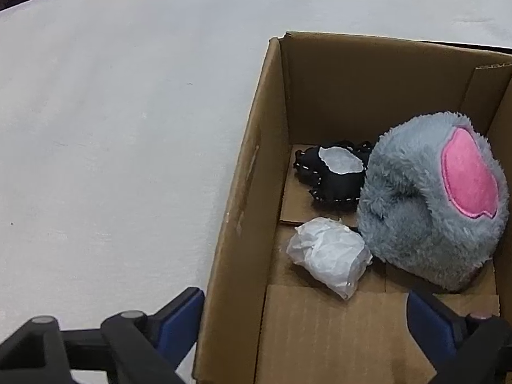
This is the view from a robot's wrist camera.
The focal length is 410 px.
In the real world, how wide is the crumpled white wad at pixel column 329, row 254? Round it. Around 4 centimeters.
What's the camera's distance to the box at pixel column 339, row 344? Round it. Around 20 centimeters.
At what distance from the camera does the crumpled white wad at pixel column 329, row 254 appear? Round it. Around 19 centimeters.
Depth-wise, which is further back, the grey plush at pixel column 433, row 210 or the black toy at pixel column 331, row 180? The black toy.
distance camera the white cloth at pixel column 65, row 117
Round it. Around 34 centimeters.
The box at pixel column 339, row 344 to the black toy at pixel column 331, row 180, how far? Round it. Around 9 centimeters.
